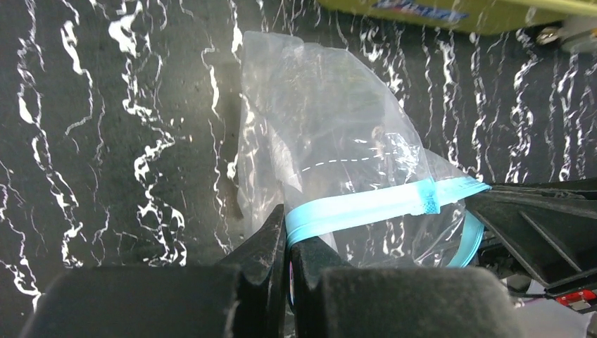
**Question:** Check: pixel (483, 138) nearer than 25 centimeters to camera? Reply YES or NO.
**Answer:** NO

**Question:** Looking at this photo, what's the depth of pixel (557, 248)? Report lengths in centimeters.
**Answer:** 19.5 centimeters

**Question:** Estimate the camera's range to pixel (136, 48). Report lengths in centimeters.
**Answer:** 33.6 centimeters

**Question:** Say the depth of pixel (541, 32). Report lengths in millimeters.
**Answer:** 497 millimeters

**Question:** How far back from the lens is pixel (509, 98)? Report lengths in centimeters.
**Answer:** 51.0 centimeters

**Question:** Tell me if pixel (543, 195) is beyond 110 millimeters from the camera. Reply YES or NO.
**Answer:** YES

